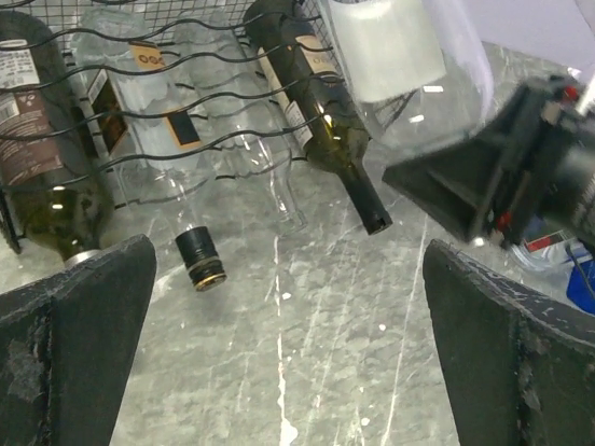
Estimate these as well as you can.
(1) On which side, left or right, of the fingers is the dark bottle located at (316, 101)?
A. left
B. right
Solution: B
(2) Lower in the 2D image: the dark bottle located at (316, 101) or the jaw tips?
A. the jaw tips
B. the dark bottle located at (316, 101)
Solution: A
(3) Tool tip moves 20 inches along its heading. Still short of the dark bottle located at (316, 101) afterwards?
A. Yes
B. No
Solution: B
